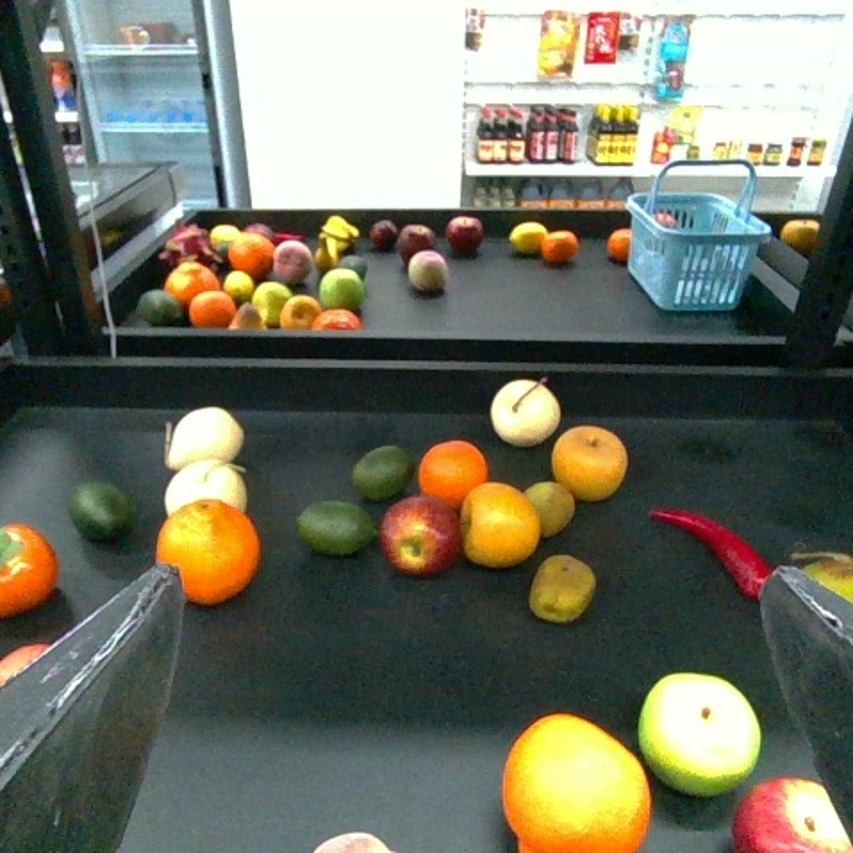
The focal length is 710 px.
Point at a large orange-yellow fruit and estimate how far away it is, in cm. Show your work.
Pixel: (573, 782)
Opposite edges: (502, 782), (648, 782)
Apparent size = 648 - 502 = 146 px
Real size ≈ 9.3 cm
Distance from the camera = focal length · real size / apparent size = 710 · 9.3 / 146 = 45.2 cm
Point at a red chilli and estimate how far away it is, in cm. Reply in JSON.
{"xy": [743, 561], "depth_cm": 69.7}
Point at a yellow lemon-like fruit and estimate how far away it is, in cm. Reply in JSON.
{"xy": [529, 238], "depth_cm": 161.1}
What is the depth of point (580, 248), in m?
1.654
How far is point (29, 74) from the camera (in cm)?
84.0
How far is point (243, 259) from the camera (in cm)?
141.2
